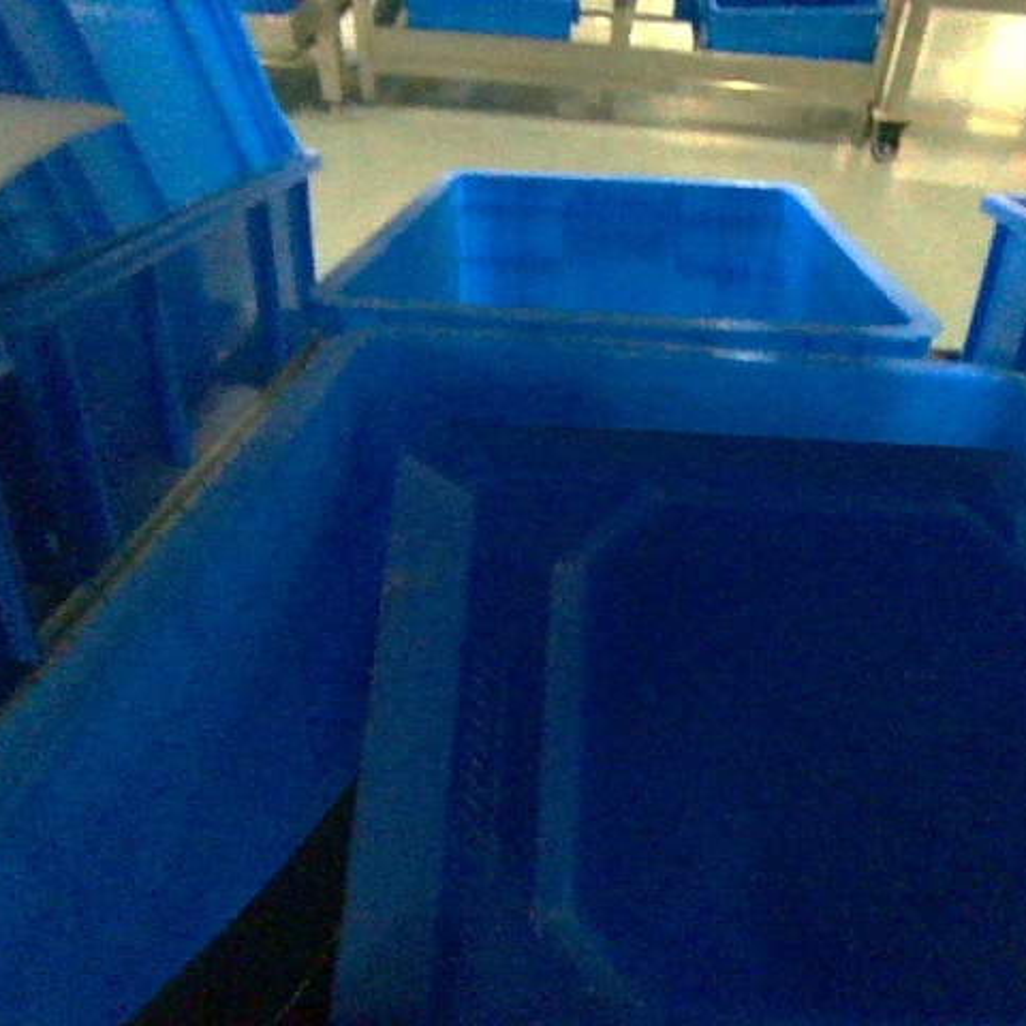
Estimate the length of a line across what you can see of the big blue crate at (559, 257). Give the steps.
True size ~ 32.7 cm
Endpoints: (359, 248), (885, 273)
Size in pixels = sqrt((885 - 359)**2 + (273 - 248)**2) = 527 px
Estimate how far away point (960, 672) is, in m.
0.063
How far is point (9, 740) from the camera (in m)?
0.175
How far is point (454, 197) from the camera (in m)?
0.757
